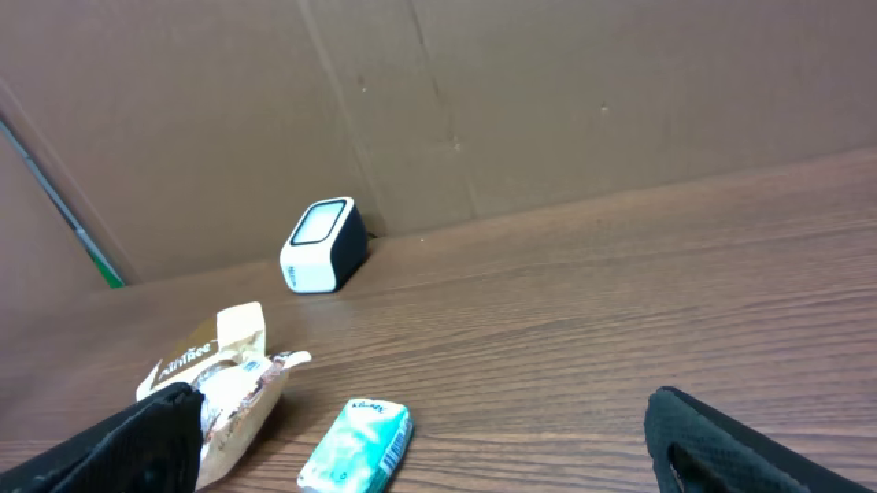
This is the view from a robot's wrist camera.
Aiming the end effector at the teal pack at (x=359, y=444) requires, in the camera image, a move down.
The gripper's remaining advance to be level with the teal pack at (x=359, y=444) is 145 mm.
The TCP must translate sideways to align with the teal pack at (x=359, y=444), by 52 mm left.
